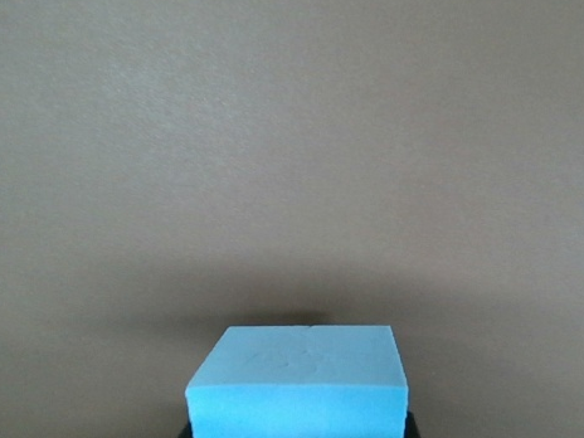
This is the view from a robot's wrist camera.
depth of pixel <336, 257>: 19.2 cm.
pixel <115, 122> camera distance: 18.5 cm.
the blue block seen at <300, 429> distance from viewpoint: 12.8 cm.
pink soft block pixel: Not in this picture.
